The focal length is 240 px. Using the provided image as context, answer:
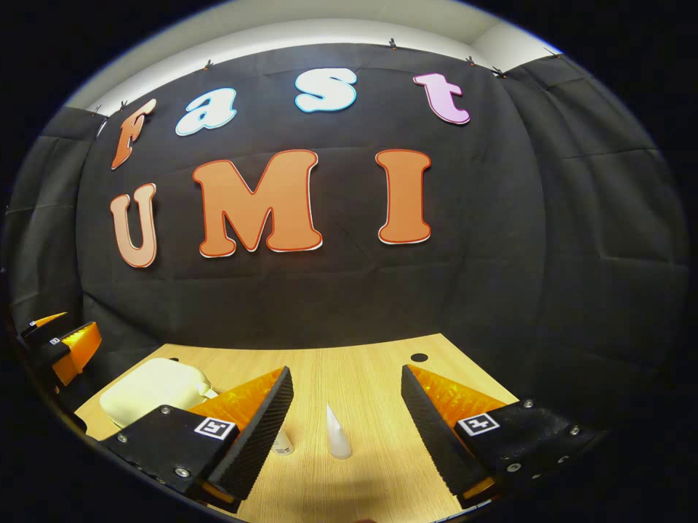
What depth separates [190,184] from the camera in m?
0.528

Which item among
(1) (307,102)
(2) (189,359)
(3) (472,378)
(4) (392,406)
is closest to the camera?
(4) (392,406)

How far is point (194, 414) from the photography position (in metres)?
0.061

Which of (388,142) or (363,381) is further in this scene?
(388,142)

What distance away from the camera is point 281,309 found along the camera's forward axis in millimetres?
666

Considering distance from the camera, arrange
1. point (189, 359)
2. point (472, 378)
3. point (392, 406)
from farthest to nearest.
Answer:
point (189, 359) > point (472, 378) > point (392, 406)

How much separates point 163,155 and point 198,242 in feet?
1.230

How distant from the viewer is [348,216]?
62.6 cm

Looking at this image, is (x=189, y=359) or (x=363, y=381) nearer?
(x=363, y=381)

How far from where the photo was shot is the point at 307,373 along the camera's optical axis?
575 mm

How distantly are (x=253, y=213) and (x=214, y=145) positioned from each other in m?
0.278

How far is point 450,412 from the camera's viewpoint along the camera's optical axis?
0.079 metres

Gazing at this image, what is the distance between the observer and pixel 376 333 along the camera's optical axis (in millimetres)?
732

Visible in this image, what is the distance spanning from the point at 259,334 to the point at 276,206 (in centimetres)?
45.5

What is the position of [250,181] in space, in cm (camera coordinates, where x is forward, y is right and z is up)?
(55.7, -26.4, 25.0)

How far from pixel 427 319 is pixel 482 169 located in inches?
24.80

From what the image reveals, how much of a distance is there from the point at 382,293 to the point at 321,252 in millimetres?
235

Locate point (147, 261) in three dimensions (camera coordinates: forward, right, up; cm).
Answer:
(54.2, -64.7, 0.8)

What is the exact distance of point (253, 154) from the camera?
1.774ft

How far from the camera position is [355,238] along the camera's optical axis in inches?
25.36

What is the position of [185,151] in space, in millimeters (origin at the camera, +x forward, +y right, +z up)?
(498, -492, 388)

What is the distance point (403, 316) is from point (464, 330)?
275mm

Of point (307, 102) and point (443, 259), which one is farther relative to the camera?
point (443, 259)
